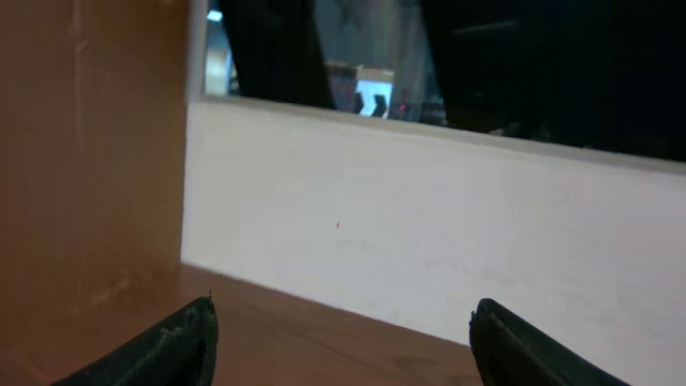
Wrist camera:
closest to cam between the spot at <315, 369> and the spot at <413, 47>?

the spot at <315, 369>

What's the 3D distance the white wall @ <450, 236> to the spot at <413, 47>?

around 33.6 cm

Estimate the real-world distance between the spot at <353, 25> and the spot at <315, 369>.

around 58.7 cm

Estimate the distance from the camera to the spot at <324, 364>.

around 53.6 cm

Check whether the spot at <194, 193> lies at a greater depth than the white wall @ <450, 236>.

yes

